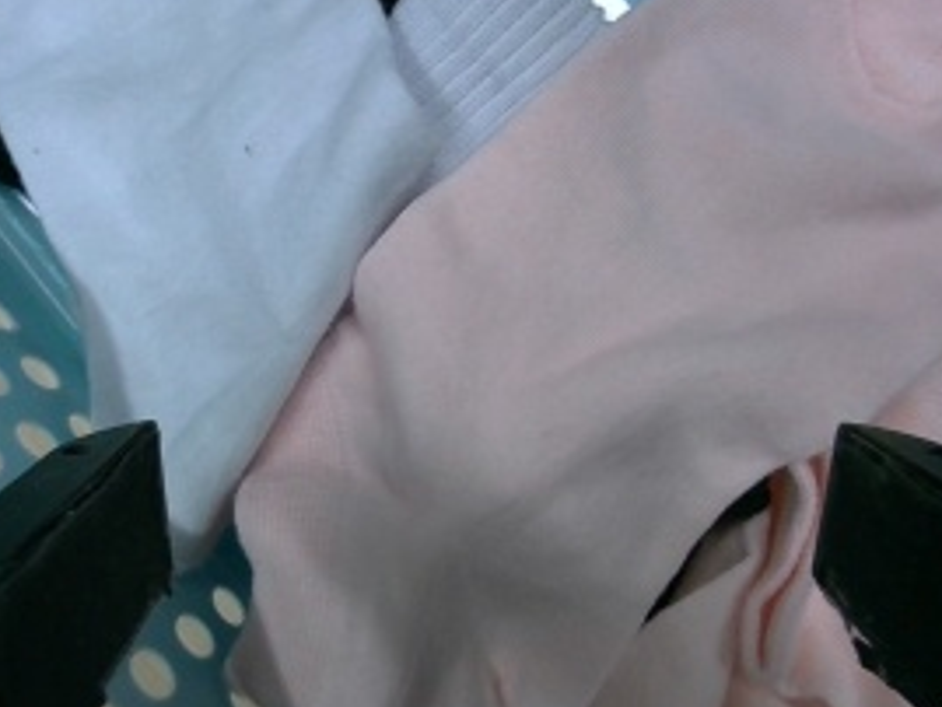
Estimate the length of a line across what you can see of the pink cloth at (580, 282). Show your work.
Actual size ≈ 7.2 cm
Opposite edges: (464, 168), (771, 470)
Size in pixels = √((771 - 464)² + (470 - 168)²) = 431 px
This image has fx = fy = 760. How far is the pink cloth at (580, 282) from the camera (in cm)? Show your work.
Distance = focal length × actual size / size in pixels = 760 × 7.2 / 431 = 12.7 cm
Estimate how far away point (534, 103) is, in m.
0.122
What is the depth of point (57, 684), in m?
0.069
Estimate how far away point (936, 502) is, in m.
0.073
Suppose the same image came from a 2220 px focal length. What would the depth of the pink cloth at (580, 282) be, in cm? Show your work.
Distance = focal length × actual size / size in pixels = 2220 × 7.2 / 431 = 37.1 cm
